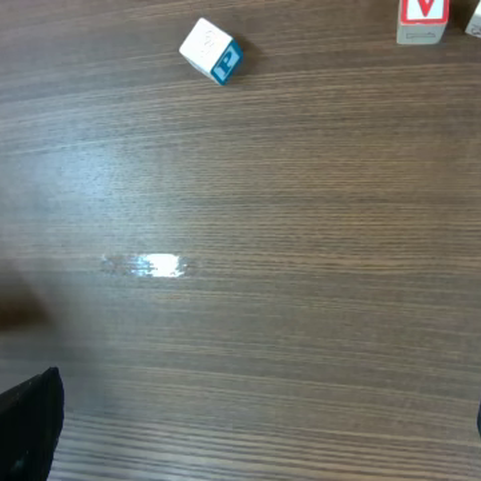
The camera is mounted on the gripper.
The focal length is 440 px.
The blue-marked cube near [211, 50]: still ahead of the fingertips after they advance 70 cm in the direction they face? no
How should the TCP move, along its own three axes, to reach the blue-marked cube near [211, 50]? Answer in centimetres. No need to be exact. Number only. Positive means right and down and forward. [-4, -7, 27]
